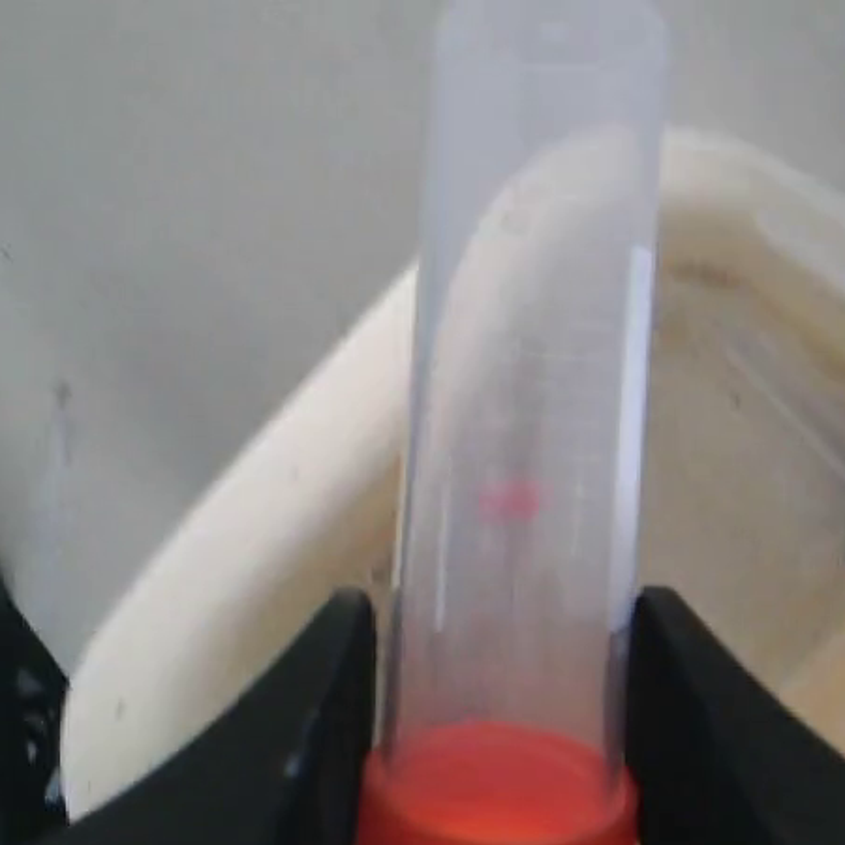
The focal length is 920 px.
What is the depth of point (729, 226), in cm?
23.6
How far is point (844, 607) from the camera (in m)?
0.326
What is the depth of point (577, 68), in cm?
11.0
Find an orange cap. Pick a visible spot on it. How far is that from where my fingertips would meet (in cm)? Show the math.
Where the fingertips would meet: pixel (501, 657), depth ~ 12.0 cm
Orange cap: pixel (481, 812), depth ~ 8.7 cm
Forward = object depth - fingertip depth = 8.7 - 12.0 = -3.3 cm
Right of the fingertips ~ -0.2 cm
Down from the fingertips ~ 0.6 cm
Total distance = sqrt(forward**2 + right**2 + down**2) = sqrt((-3.3)**2 + (-0.2)**2 + 0.6**2) = 3.4 cm
